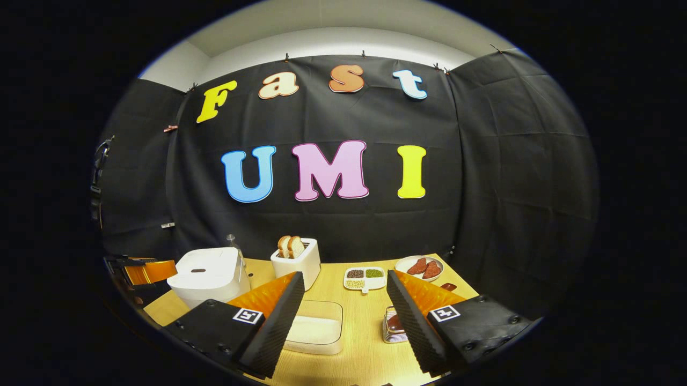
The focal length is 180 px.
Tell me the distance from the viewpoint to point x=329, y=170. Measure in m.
Depth: 0.809 meters.
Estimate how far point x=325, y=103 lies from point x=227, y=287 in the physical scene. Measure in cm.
Just about 96.0 centimeters.
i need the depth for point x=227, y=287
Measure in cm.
30.7 centimeters.
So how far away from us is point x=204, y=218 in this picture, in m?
0.709 meters from the camera.
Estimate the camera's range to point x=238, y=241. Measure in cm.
77.9 centimeters or so.
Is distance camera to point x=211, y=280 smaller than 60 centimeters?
Yes
